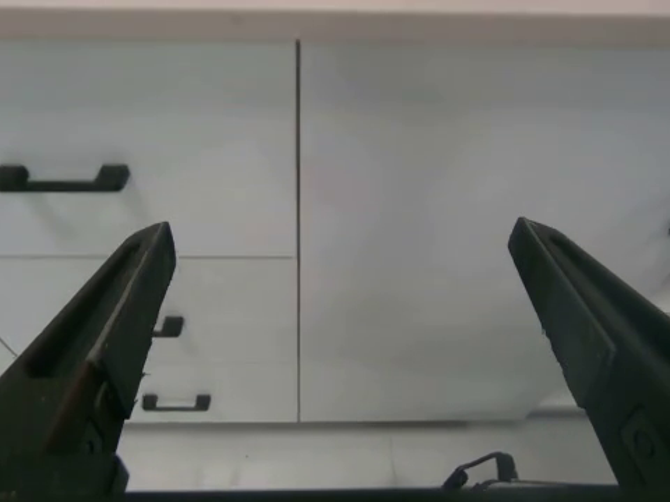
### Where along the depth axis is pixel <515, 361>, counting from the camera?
roughly 25.6 inches

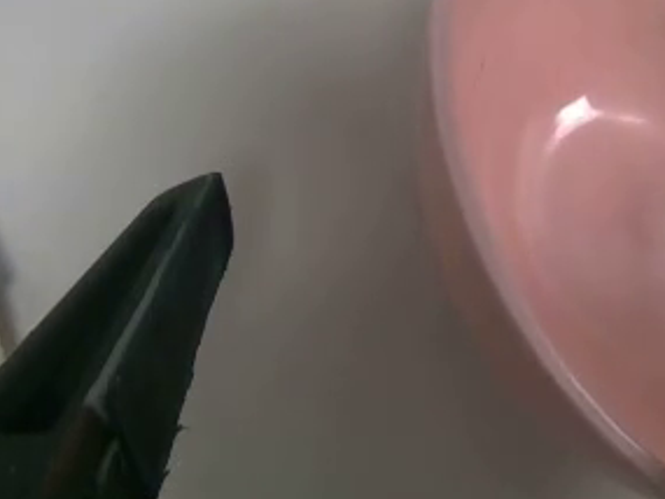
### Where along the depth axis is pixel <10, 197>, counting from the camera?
roughly 6.5 inches

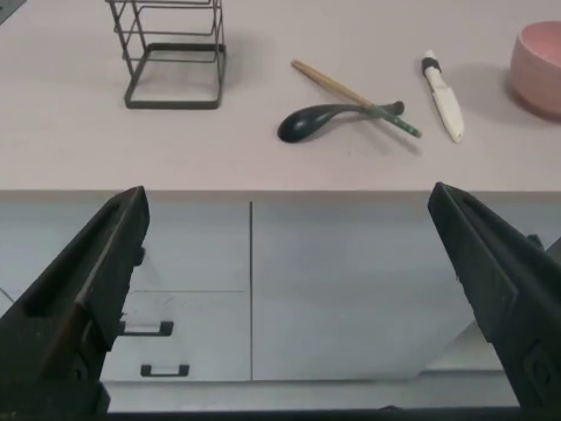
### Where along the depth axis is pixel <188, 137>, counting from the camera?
roughly 16.1 inches

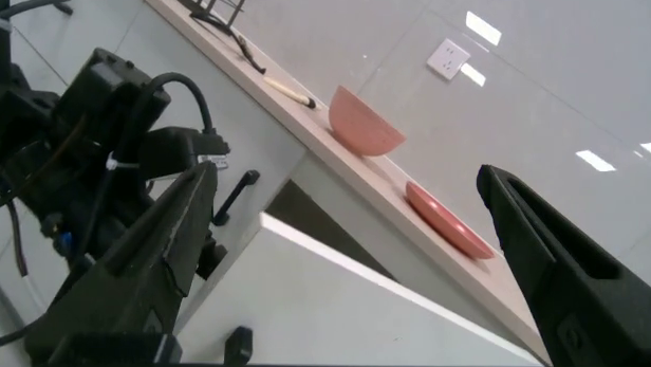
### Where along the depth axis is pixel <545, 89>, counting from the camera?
roughly 35.1 inches

